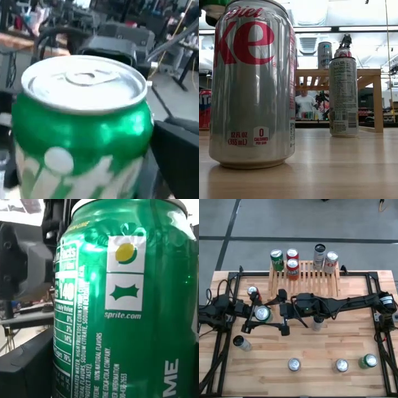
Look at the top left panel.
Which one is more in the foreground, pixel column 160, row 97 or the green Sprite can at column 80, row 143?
the green Sprite can at column 80, row 143

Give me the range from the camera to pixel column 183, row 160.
9.0 cm

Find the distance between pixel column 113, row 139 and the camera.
8.3 cm

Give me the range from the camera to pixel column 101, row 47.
18.9 cm

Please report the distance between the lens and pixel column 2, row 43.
128.1 cm

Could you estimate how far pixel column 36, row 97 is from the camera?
8.2 cm

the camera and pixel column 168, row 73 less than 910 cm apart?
yes

